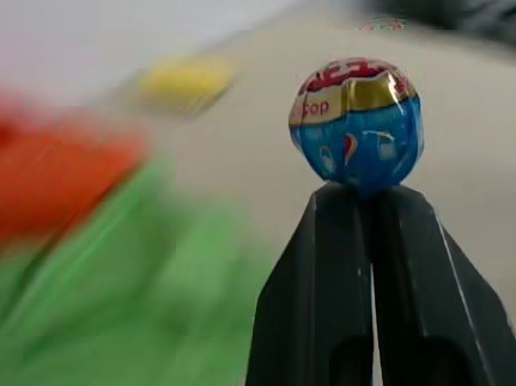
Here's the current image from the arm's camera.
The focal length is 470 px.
1. will need to grip the blue lollipop located at x=358, y=126, how wide is it
(Unit: inches)
It measures about 1.0 inches.
2. Tell me the distance from the camera to the blue lollipop located at x=358, y=126. (Unit: inches)
Approximately 3.3 inches.
